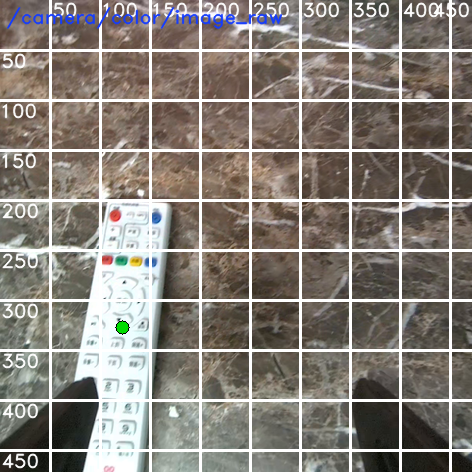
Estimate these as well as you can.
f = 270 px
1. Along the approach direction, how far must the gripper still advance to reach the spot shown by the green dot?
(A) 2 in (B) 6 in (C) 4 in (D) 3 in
(D) 3 in
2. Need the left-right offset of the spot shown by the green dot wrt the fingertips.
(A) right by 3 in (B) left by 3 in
(B) left by 3 in
